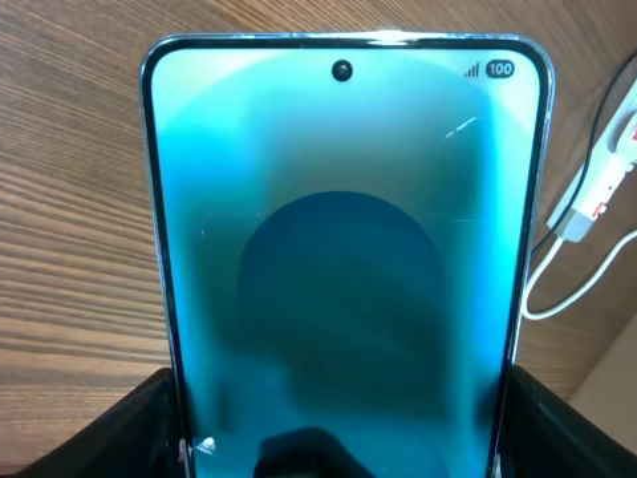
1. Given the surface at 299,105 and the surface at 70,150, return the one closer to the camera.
The surface at 299,105
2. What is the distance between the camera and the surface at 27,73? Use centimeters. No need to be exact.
22 cm
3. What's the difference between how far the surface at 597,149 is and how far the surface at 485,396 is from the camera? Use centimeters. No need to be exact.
36 cm
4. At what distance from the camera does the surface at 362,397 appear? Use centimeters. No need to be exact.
9 cm
